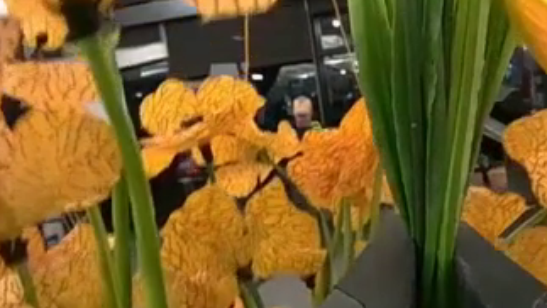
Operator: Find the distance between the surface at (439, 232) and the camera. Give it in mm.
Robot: Around 93 mm.
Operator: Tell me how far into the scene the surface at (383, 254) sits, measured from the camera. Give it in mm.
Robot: I'd estimate 87 mm.
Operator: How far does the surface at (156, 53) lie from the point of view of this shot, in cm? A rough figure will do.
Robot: 521 cm from the camera.
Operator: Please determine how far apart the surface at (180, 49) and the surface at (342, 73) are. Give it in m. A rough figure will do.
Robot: Looks like 1.50 m.
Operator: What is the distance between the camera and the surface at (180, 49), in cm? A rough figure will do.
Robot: The surface at (180, 49) sits about 514 cm away.
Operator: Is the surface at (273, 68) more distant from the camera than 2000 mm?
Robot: Yes
